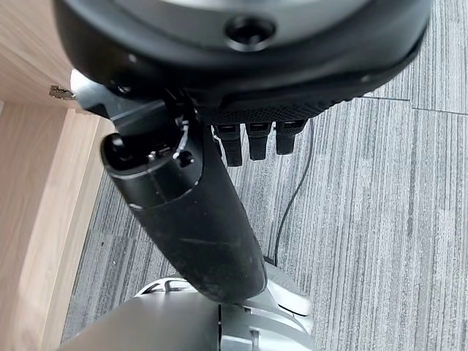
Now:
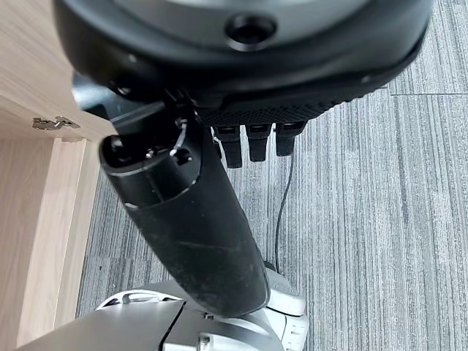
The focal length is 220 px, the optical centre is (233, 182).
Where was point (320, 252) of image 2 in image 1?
[321, 255]
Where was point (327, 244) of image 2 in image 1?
[330, 248]
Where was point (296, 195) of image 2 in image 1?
[305, 196]
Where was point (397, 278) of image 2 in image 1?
[393, 288]
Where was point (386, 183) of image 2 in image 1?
[395, 196]
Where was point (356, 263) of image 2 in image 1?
[355, 269]
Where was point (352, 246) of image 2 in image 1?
[353, 252]
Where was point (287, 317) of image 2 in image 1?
[293, 315]
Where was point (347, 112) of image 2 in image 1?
[366, 120]
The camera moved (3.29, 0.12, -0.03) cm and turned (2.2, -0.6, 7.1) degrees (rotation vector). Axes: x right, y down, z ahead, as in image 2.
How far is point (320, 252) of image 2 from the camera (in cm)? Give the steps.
Same point in image 1: (321, 255)
Lens distortion: small
Without the rotation = (321, 255) rotated by (-2.2, 0.6, -7.1) degrees = (334, 253)
Parallax in x = 334 - 320 = 14 px
Pixels from centre = 334 - 233 = 101 px
Depth = (focal length * move right - pixels from centre * move ahead) / parallax = (220 * 3.29 - 101 * (-0.03)) / 14 = (723.8 - (-3.03)) / 14 = 726.83 / 14 = 51.9 cm
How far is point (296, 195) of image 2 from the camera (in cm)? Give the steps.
Same point in image 1: (305, 196)
Lens distortion: small
Without the rotation = (305, 196) rotated by (-2.2, 0.6, -7.1) degrees = (309, 195)
Parallax in x = 309 - 296 = 13 px
Pixels from centre = 309 - 233 = 76 px
Depth = (focal length * move right - pixels from centre * move ahead) / parallax = (220 * 3.29 - 76 * (-0.03)) / 13 = (723.8 - (-2.28)) / 13 = 726.08 / 13 = 55.9 cm
